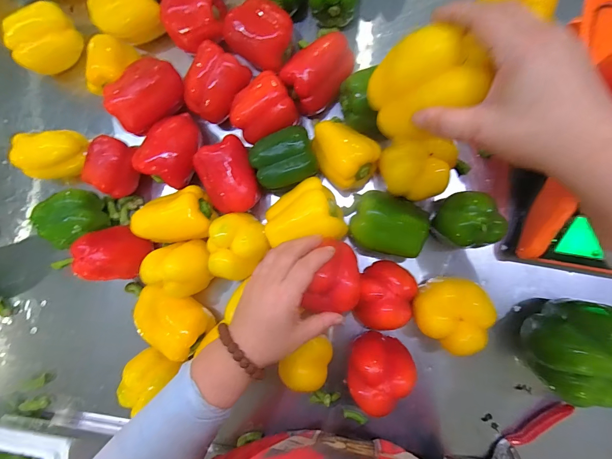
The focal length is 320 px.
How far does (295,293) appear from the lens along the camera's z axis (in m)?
0.318

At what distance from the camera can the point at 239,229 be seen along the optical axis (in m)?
0.403

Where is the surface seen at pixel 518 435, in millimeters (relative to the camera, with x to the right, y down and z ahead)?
(273, 266, 416)

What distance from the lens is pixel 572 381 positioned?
352 mm

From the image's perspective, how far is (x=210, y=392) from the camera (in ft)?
0.981

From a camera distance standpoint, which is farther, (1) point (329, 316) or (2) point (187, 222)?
(2) point (187, 222)

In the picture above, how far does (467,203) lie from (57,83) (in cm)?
65.1

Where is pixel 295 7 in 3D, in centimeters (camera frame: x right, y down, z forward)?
(-1.5, -31.1, 45.2)

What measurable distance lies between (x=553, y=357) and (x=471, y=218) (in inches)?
7.29

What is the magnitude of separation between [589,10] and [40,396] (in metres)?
0.858

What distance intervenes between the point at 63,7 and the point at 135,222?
386 millimetres

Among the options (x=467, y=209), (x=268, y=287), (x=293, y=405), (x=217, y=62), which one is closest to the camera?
(x=268, y=287)

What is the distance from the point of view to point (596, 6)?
1.033ft

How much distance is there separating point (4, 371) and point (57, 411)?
10.8 cm

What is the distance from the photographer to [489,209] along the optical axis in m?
0.356

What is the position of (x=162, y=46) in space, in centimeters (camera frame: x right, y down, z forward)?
(-23.6, -30.1, 53.2)

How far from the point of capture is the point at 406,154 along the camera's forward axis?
1.247 feet

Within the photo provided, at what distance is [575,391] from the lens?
350mm

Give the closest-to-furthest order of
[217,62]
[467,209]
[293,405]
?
[467,209] < [217,62] < [293,405]

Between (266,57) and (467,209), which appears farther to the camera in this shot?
(266,57)

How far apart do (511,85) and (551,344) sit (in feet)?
1.027

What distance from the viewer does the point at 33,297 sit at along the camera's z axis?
1.712ft

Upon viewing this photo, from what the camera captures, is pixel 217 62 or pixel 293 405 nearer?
pixel 217 62
